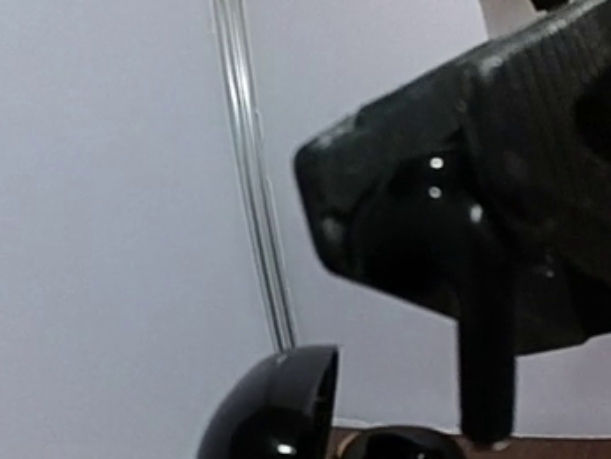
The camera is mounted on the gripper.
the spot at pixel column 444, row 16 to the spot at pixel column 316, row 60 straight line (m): 0.211
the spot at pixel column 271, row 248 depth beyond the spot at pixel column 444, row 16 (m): 0.215
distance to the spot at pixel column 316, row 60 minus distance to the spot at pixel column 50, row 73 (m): 0.185
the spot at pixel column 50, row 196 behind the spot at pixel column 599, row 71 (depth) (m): 0.609
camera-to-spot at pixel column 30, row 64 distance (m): 0.666
